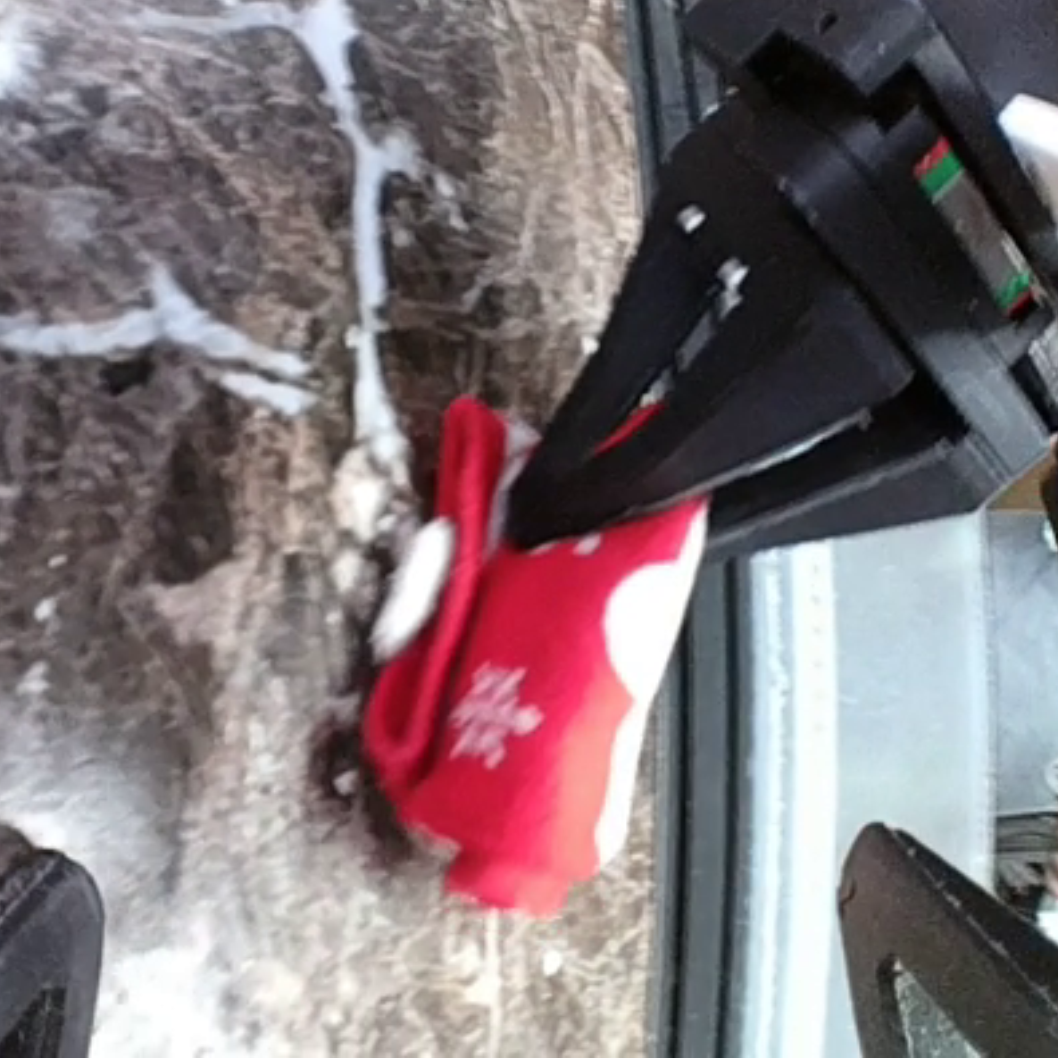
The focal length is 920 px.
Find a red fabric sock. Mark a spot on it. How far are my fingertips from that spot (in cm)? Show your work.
Where the fingertips would meet: pixel (469, 897), depth ≈ 9.0 cm
Red fabric sock: pixel (504, 724), depth ≈ 13.1 cm
Ahead = object depth - fingertip depth = 13.1 - 9.0 = 4.1 cm
Right of the fingertips ≈ 0.6 cm
Down from the fingertips ≈ -0.6 cm
Straight-line distance = √(ahead² + right² + down²) = √(4.1² + 0.6² + (-0.6)²) = 4.2 cm
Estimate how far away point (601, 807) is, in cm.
12.7
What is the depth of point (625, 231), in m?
0.233
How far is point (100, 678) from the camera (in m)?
0.106
